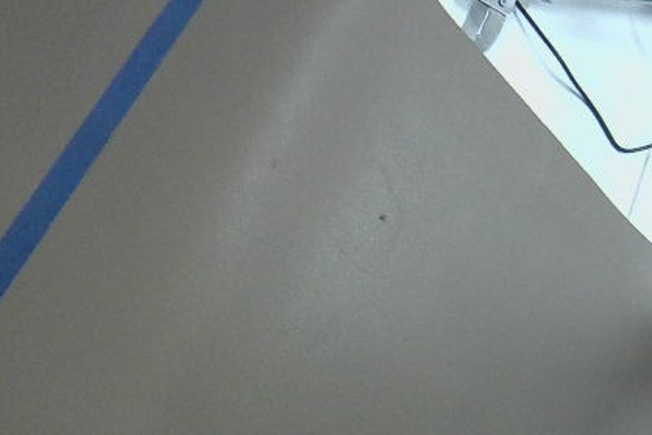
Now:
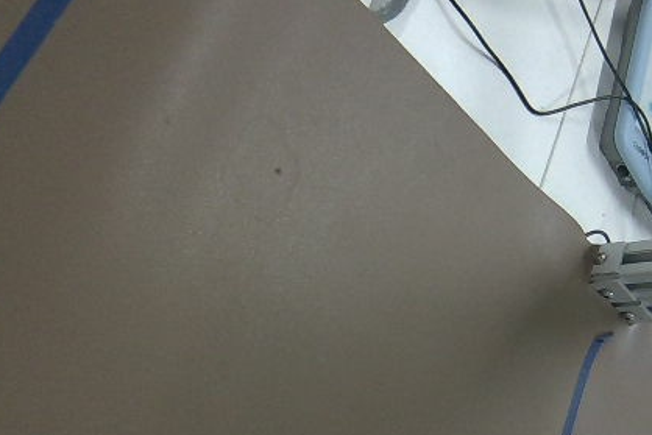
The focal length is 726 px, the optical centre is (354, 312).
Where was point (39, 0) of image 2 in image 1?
[147, 36]
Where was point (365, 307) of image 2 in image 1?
[468, 365]
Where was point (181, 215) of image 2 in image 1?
[284, 267]
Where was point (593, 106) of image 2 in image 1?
out of view
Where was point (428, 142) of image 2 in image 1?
[533, 186]
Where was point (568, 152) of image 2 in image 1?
out of view
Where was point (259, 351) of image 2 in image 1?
[360, 414]
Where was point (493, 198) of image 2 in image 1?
[597, 245]
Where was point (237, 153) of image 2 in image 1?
[342, 199]
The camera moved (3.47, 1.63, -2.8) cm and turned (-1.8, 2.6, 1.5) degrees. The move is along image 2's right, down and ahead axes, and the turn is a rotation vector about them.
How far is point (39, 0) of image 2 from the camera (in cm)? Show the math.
Same point in image 1: (147, 36)
Lens distortion: small
Without the rotation = (147, 36) rotated by (1.8, -2.6, -1.5) degrees = (100, 11)
Disparity in x = 100 - 39 = 61 px
Pixels from centre = 100 - 354 = -254 px
Depth = (focal length * move right - pixels from centre * move ahead) / disparity = (726 * 3.47 - (-254) * (-2.8)) / 61 = (2519.22 - 711.2) / 61 = 1808.02 / 61 = 29.6 cm
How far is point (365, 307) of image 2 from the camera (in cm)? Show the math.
Same point in image 1: (468, 365)
Lens distortion: small
Without the rotation = (468, 365) rotated by (1.8, -2.6, -1.5) degrees = (435, 339)
Disparity in x = 435 - 365 = 70 px
Pixels from centre = 435 - 354 = 81 px
Depth = (focal length * move right - pixels from centre * move ahead) / disparity = (726 * 3.47 - 81 * (-2.8)) / 70 = (2519.22 - (-226.8)) / 70 = 2746.02 / 70 = 39.2 cm
